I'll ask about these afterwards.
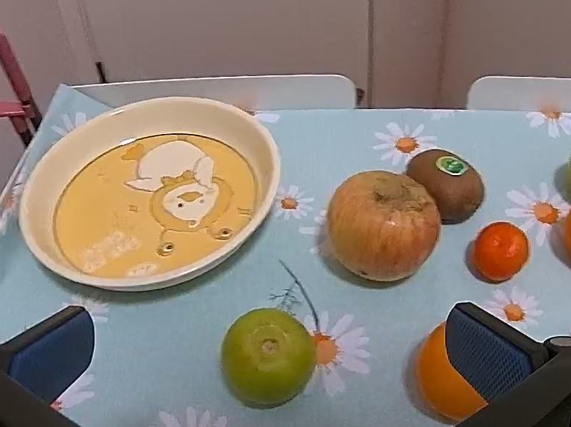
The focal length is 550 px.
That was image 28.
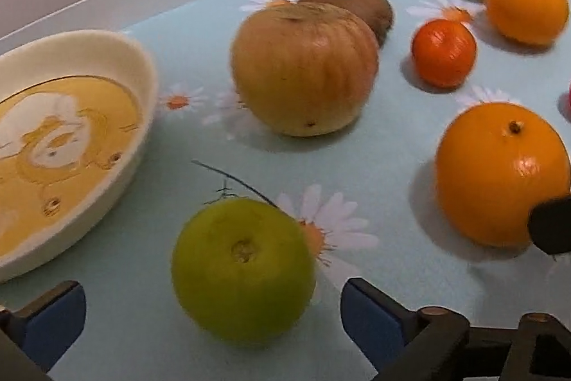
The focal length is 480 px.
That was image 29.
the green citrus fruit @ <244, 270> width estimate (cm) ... 5
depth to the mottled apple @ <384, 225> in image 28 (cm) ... 32
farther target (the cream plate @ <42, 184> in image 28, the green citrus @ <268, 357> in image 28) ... cream plate
